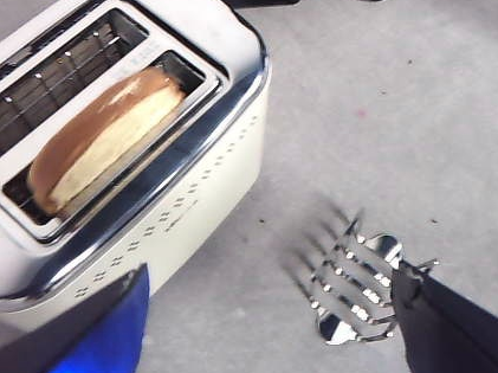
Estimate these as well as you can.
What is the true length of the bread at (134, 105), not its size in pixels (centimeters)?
9.9 centimeters.
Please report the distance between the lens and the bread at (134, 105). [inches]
11.7 inches.
